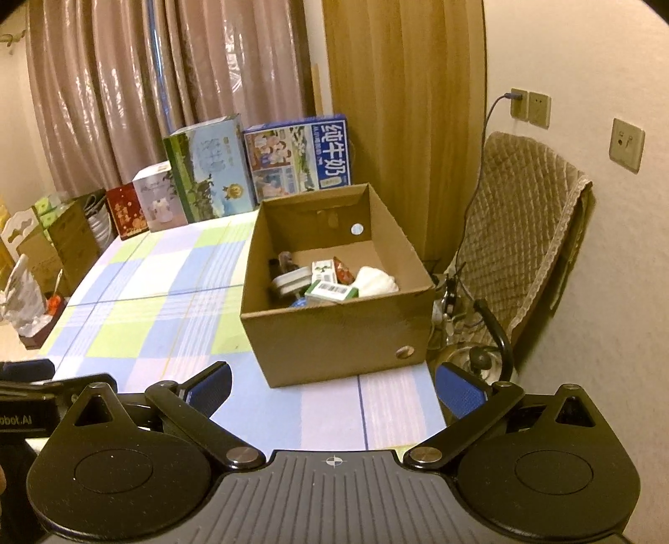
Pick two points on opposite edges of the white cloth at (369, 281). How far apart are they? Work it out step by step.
Real span ≈ 6.6 cm
Opposite edges: (352, 284), (394, 277)
Span in the image = √((394 - 352)² + (284 - 277)²) = 43 px
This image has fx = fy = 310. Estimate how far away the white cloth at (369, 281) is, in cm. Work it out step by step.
Distance from the camera = focal length × real span / span in the image = 310 × 6.6 / 43 = 47.6 cm
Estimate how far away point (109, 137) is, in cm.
135.1
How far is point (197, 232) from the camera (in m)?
0.798
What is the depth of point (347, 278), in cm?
53.3
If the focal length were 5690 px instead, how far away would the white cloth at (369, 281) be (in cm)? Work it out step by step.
Distance from the camera = focal length × real span / span in the image = 5690 × 6.6 / 43 = 873.3 cm
